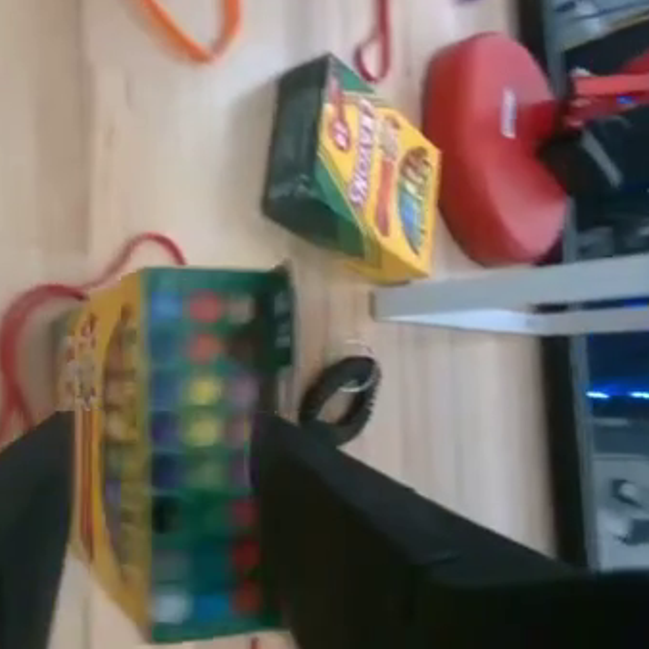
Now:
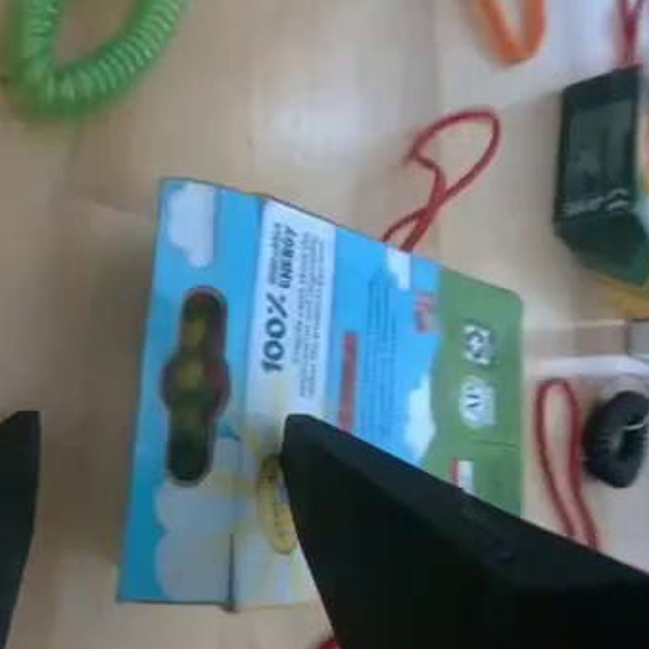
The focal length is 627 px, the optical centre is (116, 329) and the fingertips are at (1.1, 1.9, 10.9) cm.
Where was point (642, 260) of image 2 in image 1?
[346, 234]
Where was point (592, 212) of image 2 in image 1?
[285, 195]
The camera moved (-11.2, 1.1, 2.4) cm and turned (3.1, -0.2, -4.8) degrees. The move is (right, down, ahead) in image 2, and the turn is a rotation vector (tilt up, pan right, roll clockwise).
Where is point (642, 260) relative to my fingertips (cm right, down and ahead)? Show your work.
Match in image 1: (346, 234)
Lens distortion: small
Corrected for the turn = (346, 234) rotated by (-3.1, 0.2, 4.8) degrees = (353, 288)
Disparity in x = 353 - 642 = -289 px
Pixels from centre = 353 - 116 = 237 px
Depth = (focal length · move right - pixels from centre · move ahead) / disparity = (627 · (-11.2) - 237 · 2.4) / (-289) = (-7022.4 - 568.8) / (-289) = -7591.2 / (-289) = 26.3 cm
Right of the camera ≈ 22.4 cm
Down from the camera ≈ -3.0 cm
From the fingertips = (right, down, depth) - fingertips = (22.4, -3.0, 26.3) - (1.1, 1.9, 10.9) = (21.3, -4.9, 15.4) cm
If I closed now, would that point be between the fingertips? no
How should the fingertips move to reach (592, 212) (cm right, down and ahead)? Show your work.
Match in image 1: (285, 195)
Lens distortion: small
Corrected for the turn = (285, 195) rotated by (-3.1, 0.2, 4.8) degrees = (295, 244)
Disparity in x = 295 - 592 = -297 px
Pixels from centre = 295 - 116 = 179 px
Depth = (focal length · move right - pixels from centre · move ahead) / disparity = (627 · (-11.2) - 179 · 2.4) / (-297) = (-7022.4 - 429.6) / (-297) = -7452 / (-297) = 25.1 cm
Right of the camera ≈ 19.3 cm
Down from the camera ≈ -4.8 cm
From the fingertips = (right, down, depth) - fingertips = (19.3, -4.8, 25.1) - (1.1, 1.9, 10.9) = (18.2, -6.7, 14.2) cm
If I closed now, would that point be between the fingertips? no
